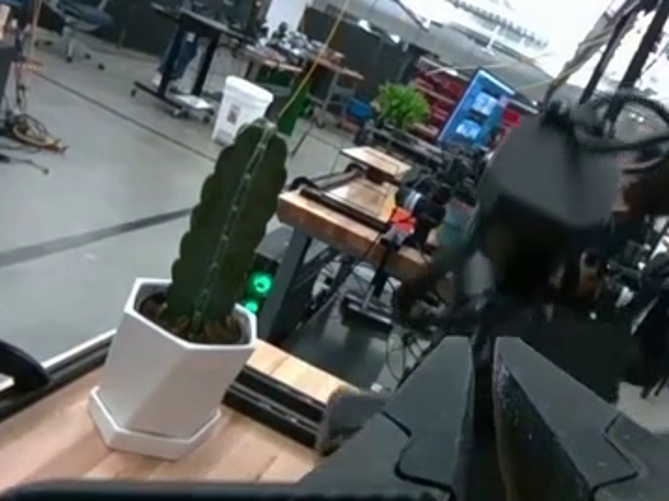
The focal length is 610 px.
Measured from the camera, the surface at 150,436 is 64.1 centimeters away.
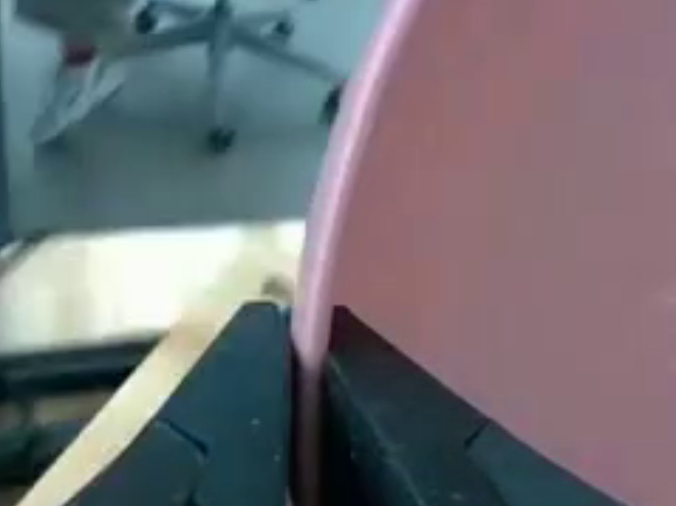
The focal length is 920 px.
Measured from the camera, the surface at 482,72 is 11.8 centimeters away.
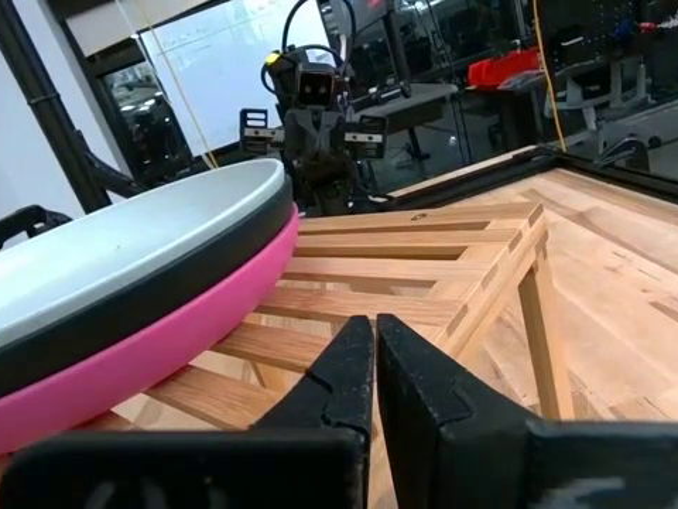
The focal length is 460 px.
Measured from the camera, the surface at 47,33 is 316.9 centimeters away.
